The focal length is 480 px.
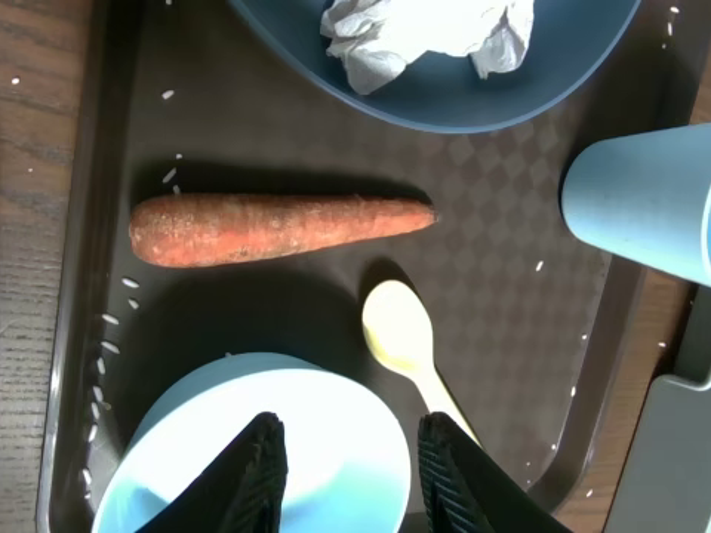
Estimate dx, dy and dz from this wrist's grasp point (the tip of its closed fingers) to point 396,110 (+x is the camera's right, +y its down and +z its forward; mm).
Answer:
(17, -90, 78)

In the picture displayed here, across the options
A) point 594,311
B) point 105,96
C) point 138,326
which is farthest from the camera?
point 594,311

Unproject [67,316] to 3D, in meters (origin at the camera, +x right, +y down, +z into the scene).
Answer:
(-0.107, 0.018, 0.176)

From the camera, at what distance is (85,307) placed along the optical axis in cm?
17.8

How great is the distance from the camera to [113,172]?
0.567 ft

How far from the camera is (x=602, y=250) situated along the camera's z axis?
0.946 ft

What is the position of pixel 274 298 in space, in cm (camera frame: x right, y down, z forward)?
(-3.5, 1.4, 20.9)

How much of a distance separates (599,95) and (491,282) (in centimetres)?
11.8

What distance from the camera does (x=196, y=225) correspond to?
16.6cm

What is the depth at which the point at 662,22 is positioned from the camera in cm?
27.1

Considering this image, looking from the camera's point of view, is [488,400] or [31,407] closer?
[31,407]

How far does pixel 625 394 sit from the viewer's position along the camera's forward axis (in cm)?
33.3

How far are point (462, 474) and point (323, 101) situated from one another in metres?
0.167

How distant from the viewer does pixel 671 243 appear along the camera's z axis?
0.204m

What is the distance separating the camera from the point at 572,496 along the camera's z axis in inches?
13.12

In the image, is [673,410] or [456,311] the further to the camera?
[673,410]

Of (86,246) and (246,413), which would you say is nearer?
(86,246)

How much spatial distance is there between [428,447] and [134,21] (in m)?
0.170

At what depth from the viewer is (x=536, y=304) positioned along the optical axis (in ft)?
0.905

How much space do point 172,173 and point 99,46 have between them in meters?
0.049

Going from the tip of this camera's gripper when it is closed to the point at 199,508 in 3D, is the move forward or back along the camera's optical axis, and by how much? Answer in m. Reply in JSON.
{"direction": "back", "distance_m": 0.035}

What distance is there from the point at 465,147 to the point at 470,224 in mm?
38

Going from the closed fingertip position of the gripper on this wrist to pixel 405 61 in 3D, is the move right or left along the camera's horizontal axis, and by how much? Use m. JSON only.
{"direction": "right", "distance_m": 0.021}

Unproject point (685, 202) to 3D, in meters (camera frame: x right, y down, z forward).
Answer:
(0.132, -0.026, 0.193)

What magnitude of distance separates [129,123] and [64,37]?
3.3 centimetres

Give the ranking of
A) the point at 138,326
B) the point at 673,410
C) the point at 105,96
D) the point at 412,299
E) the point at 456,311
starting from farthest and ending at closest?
the point at 673,410, the point at 456,311, the point at 412,299, the point at 138,326, the point at 105,96

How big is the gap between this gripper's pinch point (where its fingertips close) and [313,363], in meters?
0.130
